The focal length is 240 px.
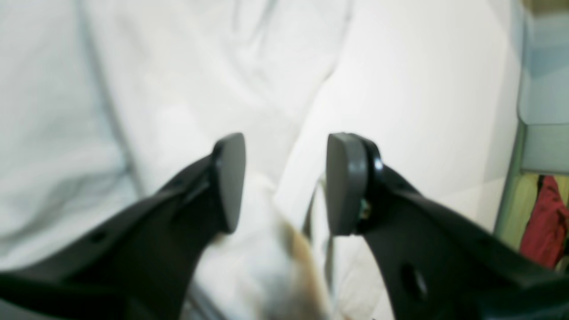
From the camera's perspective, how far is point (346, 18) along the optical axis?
230mm

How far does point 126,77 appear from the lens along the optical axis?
14.5 cm

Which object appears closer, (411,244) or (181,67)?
(411,244)

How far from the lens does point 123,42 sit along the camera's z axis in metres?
0.144

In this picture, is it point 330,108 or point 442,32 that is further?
point 442,32

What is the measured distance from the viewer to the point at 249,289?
0.625ft

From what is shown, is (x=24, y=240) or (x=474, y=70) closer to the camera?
(x=24, y=240)

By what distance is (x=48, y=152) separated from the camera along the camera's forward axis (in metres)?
0.129

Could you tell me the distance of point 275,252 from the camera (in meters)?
0.199

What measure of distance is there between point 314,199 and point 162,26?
0.564 feet

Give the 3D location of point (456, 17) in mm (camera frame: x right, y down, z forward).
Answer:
(234, -204, 335)

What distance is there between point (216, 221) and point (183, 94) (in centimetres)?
10.4

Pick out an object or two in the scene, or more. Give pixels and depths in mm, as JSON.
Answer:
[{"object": "t-shirt", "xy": [178, 66], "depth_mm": 160}]

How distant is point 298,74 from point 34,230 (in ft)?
0.656

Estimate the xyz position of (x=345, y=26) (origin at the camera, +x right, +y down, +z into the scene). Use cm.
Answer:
(5.3, -13.0, 23.0)

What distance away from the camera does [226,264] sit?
0.594ft

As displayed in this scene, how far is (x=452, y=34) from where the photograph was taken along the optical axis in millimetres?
331

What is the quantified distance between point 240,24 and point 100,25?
0.087 m
